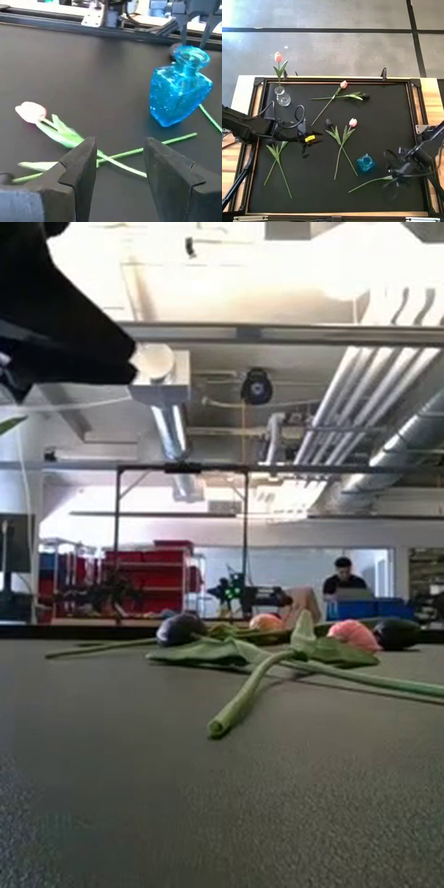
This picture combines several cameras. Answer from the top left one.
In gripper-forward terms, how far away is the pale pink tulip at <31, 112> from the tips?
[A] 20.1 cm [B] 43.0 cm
A
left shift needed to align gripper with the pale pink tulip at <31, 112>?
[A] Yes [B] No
A
